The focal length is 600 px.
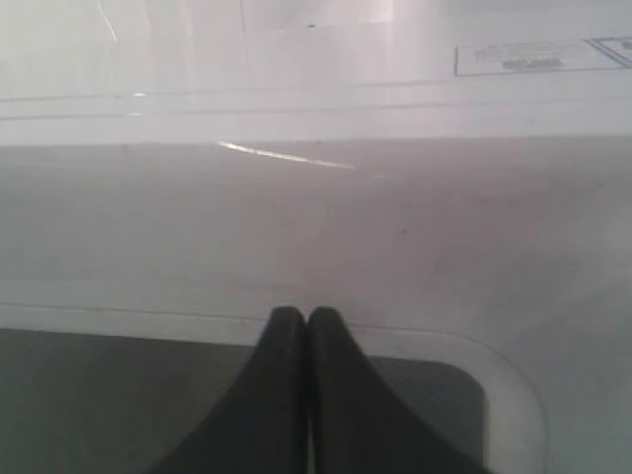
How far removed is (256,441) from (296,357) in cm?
2.5

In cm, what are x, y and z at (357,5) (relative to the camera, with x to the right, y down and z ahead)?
(3.8, -21.4, 54.2)

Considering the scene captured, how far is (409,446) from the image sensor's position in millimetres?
73

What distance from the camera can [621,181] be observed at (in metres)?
0.116

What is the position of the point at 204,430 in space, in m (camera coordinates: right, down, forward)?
(-0.014, 0.024, 0.076)

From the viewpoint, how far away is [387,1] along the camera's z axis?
535 millimetres

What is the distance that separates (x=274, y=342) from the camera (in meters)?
0.101

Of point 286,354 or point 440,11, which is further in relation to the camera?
point 440,11

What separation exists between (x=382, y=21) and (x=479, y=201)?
46.0 cm

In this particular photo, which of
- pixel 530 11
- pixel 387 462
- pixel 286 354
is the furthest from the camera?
pixel 530 11

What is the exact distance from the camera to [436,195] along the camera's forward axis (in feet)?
0.414

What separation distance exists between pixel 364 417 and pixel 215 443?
19 millimetres

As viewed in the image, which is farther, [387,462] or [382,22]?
[382,22]

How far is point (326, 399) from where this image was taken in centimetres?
8.5

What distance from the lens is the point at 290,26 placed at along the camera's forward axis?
562 millimetres

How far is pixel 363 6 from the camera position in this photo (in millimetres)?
542

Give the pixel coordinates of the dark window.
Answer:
(53, 412)

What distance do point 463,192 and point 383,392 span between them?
54 mm
